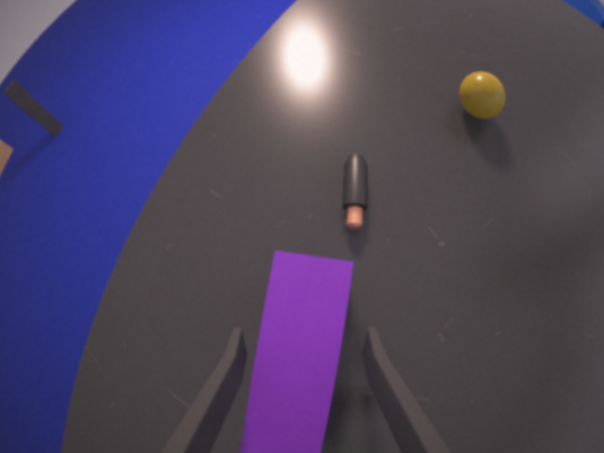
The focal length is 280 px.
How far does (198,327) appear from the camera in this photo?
0.598 ft

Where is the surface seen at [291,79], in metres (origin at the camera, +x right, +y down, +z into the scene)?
(-0.010, -0.137, 0.242)

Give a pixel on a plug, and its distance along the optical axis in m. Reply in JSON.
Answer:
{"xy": [355, 190], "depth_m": 0.184}

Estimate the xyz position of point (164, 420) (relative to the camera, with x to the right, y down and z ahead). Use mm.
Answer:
(-104, 146, 162)

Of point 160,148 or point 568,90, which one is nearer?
point 568,90

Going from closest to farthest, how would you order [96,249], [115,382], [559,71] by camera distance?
[115,382], [559,71], [96,249]

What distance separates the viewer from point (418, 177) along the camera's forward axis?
0.20 metres

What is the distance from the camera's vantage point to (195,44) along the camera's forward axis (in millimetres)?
1221

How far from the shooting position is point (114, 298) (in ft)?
0.63

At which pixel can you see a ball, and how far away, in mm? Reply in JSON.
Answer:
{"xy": [482, 95], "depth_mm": 181}

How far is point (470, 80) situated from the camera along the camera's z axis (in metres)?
0.19

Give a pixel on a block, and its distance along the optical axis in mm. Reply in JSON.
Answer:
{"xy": [296, 359], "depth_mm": 136}

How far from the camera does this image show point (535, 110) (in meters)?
0.21

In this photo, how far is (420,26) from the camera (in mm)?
259

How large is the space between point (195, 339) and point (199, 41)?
1.57m

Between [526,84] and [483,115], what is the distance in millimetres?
126

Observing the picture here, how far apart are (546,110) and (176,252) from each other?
394 mm

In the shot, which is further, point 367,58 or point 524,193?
point 367,58

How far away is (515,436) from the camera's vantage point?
131mm

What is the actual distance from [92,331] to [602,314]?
456 mm
